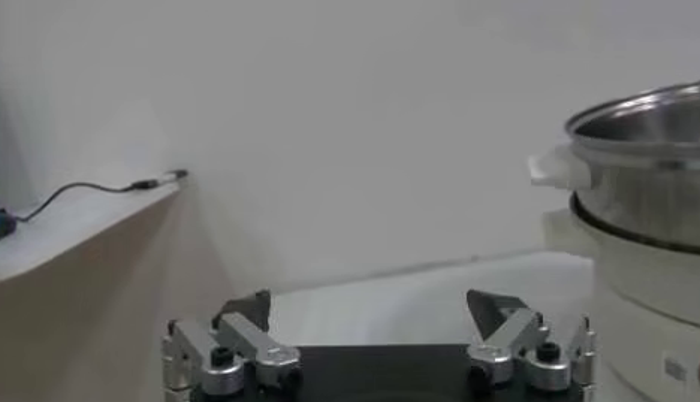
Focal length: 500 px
- Identify the one closer to the camera: the point at column 646, row 259 or the point at column 486, row 111.
A) the point at column 486, row 111
B) the point at column 646, row 259
- B
- Tell me the distance between the camera and the point at column 199, row 44.
A) 157.7 cm
B) 32.9 cm
C) 72.0 cm
D) 345.4 cm
- C
- is the point at column 436, row 18 behind the point at column 696, row 192 depth-wise
A) Yes
B) No
- A
- Find the distance between the point at column 6, row 27 and the point at column 646, row 259.
A) 195.6 cm
B) 90.4 cm
- B
